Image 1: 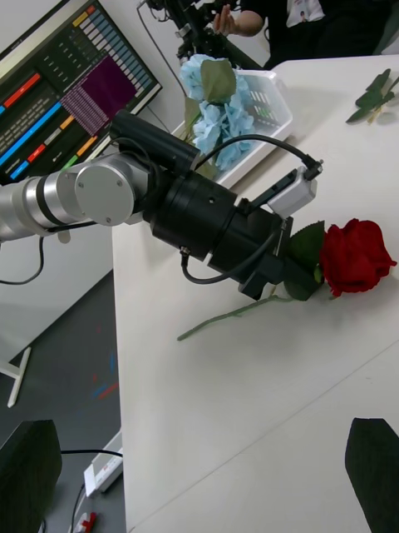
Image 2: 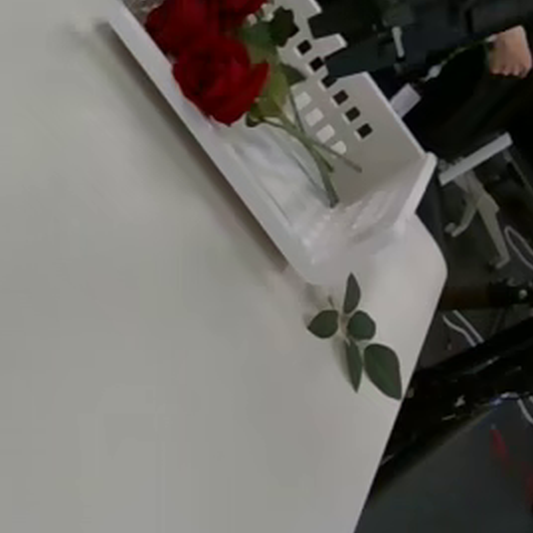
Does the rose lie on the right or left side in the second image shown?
Left
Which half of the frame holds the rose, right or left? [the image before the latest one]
Right
